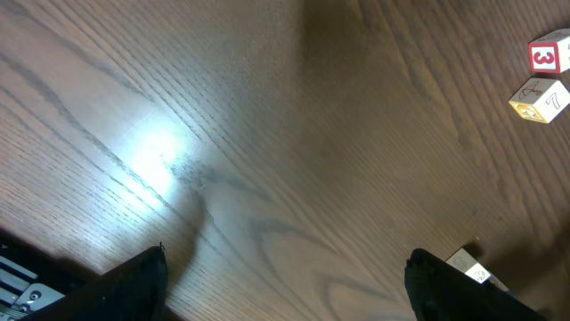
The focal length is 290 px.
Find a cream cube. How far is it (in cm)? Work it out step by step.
Location: (549, 48)
Endpoints: (549, 34), (549, 72)
Size in the image = 72 − 34 = 38 px
Real size ≈ 3.5 cm
Distance from the camera = focal length × real size ÷ size in the image = 290 × 3.5 ÷ 38 = 26.7 cm
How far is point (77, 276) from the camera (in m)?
0.306
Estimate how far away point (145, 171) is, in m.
0.279
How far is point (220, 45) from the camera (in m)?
0.250
